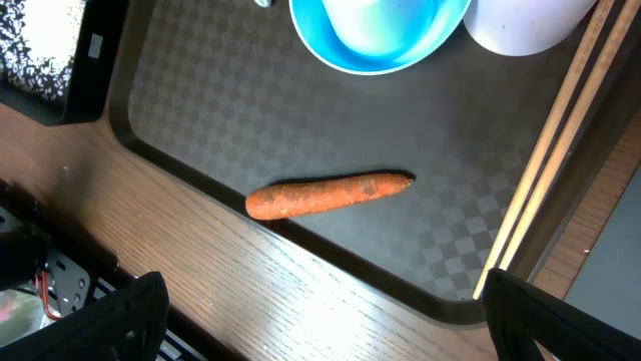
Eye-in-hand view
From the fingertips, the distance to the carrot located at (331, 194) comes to 158 millimetres.
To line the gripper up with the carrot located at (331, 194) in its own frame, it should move 9 millimetres to the right and 43 millimetres down.
